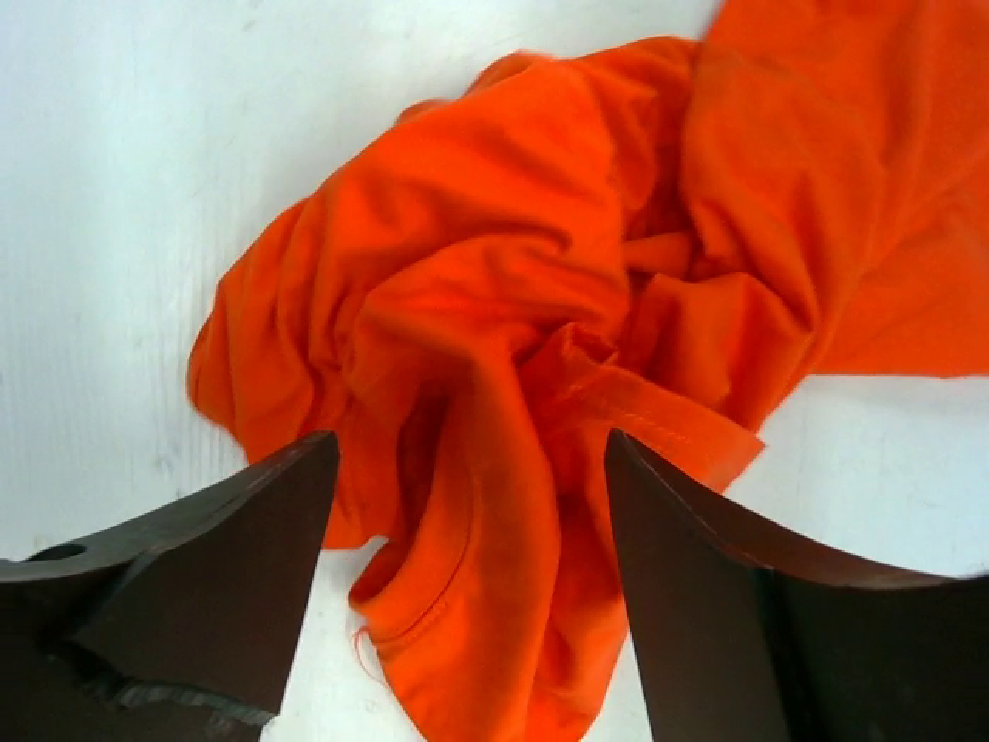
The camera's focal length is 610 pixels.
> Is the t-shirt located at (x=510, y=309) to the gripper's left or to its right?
right
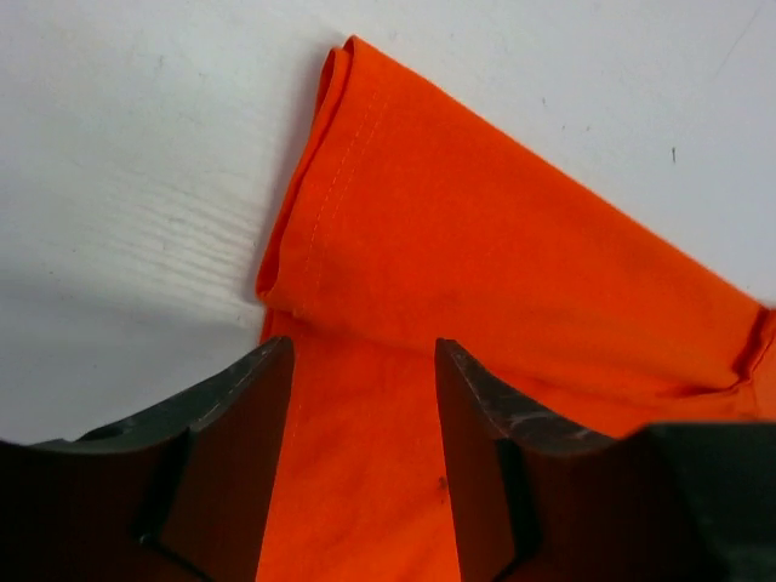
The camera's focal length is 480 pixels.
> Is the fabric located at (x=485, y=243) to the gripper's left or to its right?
right
